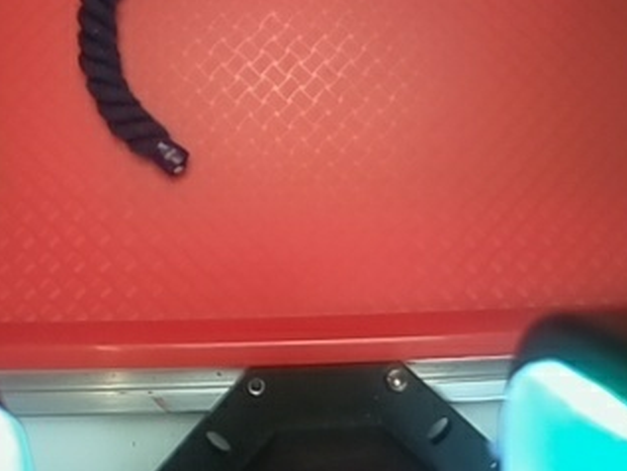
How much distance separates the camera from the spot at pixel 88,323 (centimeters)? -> 27.5
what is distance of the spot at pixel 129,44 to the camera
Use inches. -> 10.9
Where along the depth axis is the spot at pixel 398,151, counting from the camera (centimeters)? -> 28.7
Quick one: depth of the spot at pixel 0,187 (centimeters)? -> 27.2
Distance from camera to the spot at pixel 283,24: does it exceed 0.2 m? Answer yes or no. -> Yes
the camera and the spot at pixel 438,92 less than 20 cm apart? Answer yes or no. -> No
